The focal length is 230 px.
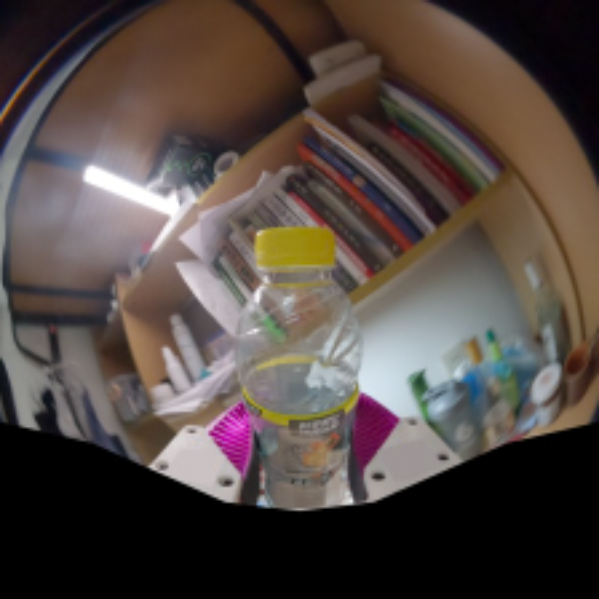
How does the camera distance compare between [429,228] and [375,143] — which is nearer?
[429,228]

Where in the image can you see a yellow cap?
[295,252]

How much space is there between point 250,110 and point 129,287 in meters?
0.609

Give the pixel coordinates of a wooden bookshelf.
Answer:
[167, 316]

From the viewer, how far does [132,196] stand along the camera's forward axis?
1.417 feet

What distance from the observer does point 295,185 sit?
43.0 centimetres

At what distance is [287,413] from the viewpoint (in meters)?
0.082

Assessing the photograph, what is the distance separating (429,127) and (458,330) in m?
0.578

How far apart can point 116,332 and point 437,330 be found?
114.6 centimetres

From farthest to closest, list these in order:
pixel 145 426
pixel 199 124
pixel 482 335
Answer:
1. pixel 145 426
2. pixel 482 335
3. pixel 199 124

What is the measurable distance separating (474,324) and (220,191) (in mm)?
803

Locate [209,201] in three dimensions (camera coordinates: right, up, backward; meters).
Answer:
(-0.206, 0.218, -0.468)

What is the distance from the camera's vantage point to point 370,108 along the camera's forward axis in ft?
1.271

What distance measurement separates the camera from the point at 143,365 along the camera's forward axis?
0.558 meters

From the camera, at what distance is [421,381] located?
457 mm

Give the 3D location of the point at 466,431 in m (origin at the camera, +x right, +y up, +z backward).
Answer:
(0.335, -0.270, -0.315)

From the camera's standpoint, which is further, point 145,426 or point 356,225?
point 145,426

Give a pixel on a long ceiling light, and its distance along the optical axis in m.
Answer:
(127,188), 0.399 m

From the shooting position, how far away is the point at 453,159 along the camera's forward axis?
32.8cm

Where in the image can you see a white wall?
(429, 300)

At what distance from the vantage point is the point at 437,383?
61.6 centimetres

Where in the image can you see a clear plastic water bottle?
(298, 362)
